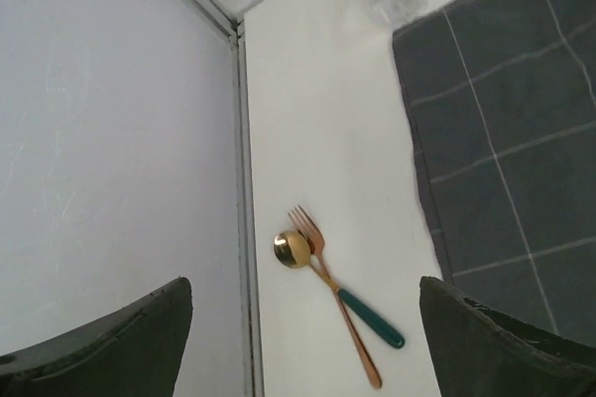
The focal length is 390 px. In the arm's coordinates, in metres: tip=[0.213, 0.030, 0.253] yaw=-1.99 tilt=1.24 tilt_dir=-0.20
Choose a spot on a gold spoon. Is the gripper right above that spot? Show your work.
Gold spoon: pixel (293, 253)
Spot straight below the gripper: (447, 326)
Gap right in the image ≈ -0.154 m
Gap up in the image ≈ 0.086 m
Image right, in the arm's axes = (cos(yaw), sin(yaw)) = (cos(-1.99), sin(-1.99)) = (-0.407, -0.913)
Image up, in the arm's axes = (-sin(yaw), cos(yaw)) = (0.913, -0.407)
Move = gap right × image right + gap up × image up = -0.154 × (-0.407, -0.913) + 0.086 × (0.913, -0.407) = (0.141, 0.106) m
Goal = tip + move = (0.213, 0.030) + (0.141, 0.106) = (0.354, 0.136) m
Distance to move = √(0.141² + 0.106²) = 0.176 m
Lined up (within 0.02 m)? 0.176 ≥ 0.02, so no
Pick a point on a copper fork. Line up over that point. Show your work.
Copper fork: pixel (303, 223)
Spot straight below the gripper: (447, 326)
Gap right in the image ≈ -0.151 m
Gap up in the image ≈ 0.125 m
Image right, in the arm's axes = (cos(yaw), sin(yaw)) = (cos(-1.99), sin(-1.99)) = (-0.407, -0.913)
Image up, in the arm's axes = (-sin(yaw), cos(yaw)) = (0.913, -0.407)
Move = gap right × image right + gap up × image up = -0.151 × (-0.407, -0.913) + 0.125 × (0.913, -0.407) = (0.176, 0.087) m
Goal = tip + move = (0.213, 0.030) + (0.176, 0.087) = (0.389, 0.117) m
Distance to move = √(0.176² + 0.087²) = 0.196 m
Lined up before moving (within 0.02 m)? 0.196 ≥ 0.02, so no
